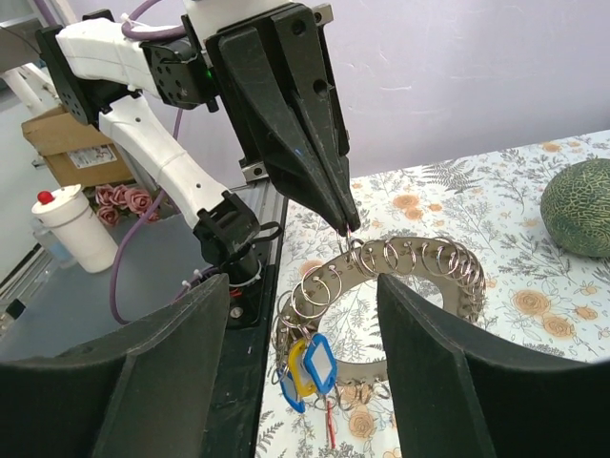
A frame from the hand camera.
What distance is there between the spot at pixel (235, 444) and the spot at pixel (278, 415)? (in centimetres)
Just about 5.5 centimetres.
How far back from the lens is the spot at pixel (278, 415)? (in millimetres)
About 421 millimetres from the camera.
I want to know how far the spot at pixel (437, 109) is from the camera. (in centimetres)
75.2 centimetres, roughly.
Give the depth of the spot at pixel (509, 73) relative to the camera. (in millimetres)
705 millimetres from the camera.
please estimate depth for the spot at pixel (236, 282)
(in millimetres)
About 580 millimetres from the camera.
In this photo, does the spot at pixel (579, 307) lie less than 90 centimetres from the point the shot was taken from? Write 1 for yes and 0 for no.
1
